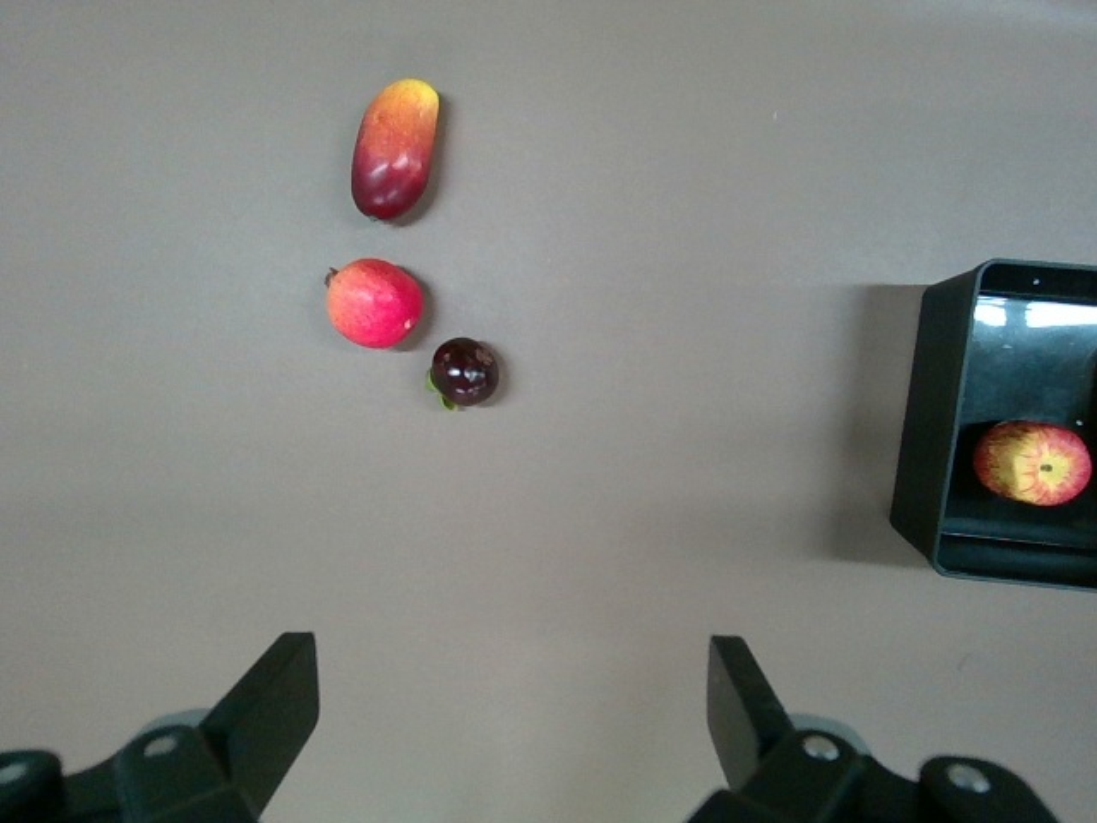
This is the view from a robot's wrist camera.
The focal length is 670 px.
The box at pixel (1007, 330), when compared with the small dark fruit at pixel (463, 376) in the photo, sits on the right.
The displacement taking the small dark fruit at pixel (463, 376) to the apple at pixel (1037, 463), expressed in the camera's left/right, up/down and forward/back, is 46.7 centimetres right, 7.3 centimetres down and 4.6 centimetres back.
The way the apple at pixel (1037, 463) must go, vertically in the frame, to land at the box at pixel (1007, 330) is up.
